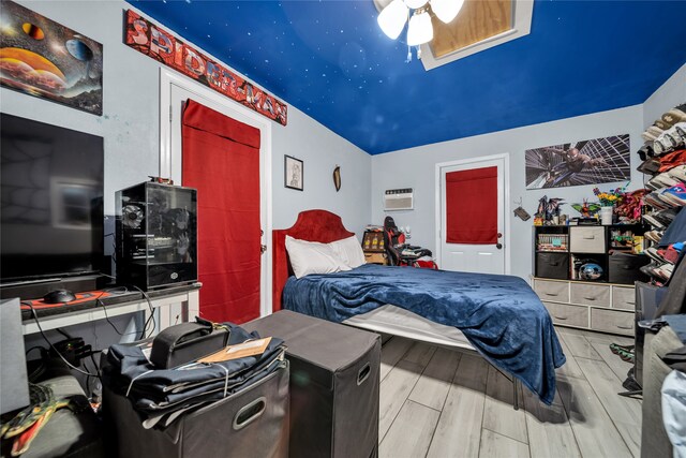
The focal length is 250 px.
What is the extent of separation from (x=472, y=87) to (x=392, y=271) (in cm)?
209

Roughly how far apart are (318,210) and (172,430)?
9.10ft

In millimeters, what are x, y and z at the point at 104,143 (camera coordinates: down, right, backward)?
(-497, -1382, -1455)

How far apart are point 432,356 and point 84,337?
7.95 ft

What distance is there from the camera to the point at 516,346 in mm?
1493

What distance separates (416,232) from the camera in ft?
13.9

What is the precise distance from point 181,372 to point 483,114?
3.74 metres

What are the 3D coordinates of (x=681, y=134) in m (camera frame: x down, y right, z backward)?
(-0.67, 2.39, -1.78)

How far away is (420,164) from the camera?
421cm

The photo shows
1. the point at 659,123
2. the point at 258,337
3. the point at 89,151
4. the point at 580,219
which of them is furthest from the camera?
the point at 580,219

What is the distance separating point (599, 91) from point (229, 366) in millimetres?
3963

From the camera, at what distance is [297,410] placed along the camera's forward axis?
92 centimetres

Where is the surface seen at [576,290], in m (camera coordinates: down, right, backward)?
(0.68, 2.60, -2.79)

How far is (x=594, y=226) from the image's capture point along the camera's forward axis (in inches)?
109

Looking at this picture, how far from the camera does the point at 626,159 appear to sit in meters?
2.91

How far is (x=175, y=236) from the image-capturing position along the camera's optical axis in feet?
4.72

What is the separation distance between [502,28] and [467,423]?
258 centimetres

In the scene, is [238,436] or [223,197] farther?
[223,197]

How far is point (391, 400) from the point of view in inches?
63.6

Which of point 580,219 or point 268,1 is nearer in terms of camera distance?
point 268,1

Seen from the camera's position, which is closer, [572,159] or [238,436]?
[238,436]

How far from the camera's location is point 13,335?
0.76 metres

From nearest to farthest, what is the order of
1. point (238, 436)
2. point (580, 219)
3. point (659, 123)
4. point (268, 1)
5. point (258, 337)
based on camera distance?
point (238, 436) < point (258, 337) < point (268, 1) < point (659, 123) < point (580, 219)
